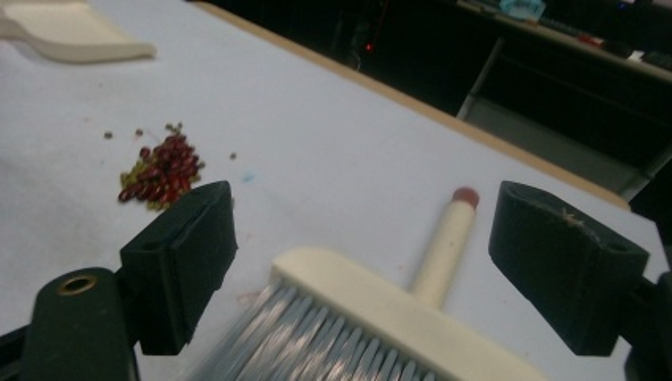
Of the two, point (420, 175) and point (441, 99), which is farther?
point (441, 99)

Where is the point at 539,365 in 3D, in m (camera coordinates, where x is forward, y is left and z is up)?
(0.202, -0.121, -0.104)

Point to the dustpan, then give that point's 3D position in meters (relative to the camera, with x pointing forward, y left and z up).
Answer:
[67,29], at (0.387, 0.303, 0.182)

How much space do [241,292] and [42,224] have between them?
4.64 inches

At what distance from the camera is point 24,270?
0.552 ft

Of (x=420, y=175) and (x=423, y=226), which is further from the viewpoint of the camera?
(x=420, y=175)

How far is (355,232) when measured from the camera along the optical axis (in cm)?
24.9

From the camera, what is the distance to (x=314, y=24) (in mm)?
1613

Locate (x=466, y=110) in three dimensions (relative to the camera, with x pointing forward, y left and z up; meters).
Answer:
(1.652, -0.631, 0.383)

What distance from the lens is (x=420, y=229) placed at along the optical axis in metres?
0.271

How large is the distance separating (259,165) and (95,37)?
279 mm

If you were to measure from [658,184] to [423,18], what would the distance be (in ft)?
4.071

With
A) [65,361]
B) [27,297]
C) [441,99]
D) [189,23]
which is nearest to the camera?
[65,361]

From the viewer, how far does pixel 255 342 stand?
0.158 m

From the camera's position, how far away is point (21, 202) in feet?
0.649

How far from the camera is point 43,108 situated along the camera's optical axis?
10.63 inches

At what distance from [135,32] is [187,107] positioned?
19.4 cm

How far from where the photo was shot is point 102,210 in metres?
0.208
